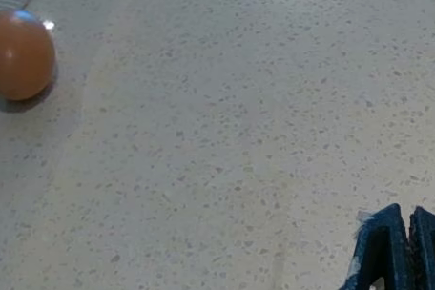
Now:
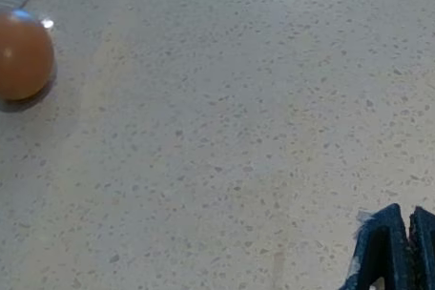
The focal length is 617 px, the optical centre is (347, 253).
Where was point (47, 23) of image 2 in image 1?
[48, 24]
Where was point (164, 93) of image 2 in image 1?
[165, 94]
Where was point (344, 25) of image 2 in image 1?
[344, 26]
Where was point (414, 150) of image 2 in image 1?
[414, 150]
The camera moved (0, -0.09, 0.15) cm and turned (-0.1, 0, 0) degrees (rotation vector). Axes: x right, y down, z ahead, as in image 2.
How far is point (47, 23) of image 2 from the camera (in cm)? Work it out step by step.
In image 1: (48, 24)
Lens distortion: small
With the camera's turn undone = (48, 24) rotated by (0.1, 0, 0) degrees = (48, 23)
Parallax in x = 48 - 47 = 1 px, too small to triangulate
Depth ≈ 41.5 cm
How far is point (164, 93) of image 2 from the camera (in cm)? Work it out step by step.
In image 1: (165, 94)
Lens distortion: small
With the camera's turn undone = (165, 94) rotated by (0.1, 0, 0) degrees = (165, 93)
Parallax in x = 165 - 164 = 1 px, too small to triangulate
Depth ≈ 38.1 cm
